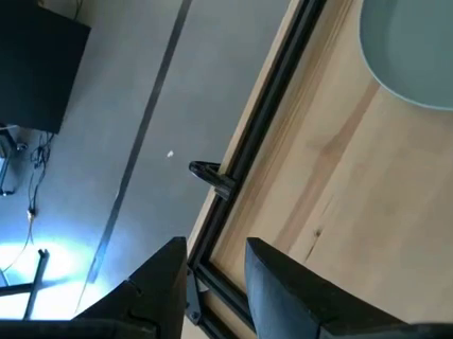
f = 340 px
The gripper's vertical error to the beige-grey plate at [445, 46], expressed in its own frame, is 7.5 centimeters up.
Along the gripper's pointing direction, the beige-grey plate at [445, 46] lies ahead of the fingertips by 22.4 centimeters.
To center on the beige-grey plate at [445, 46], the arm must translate right.
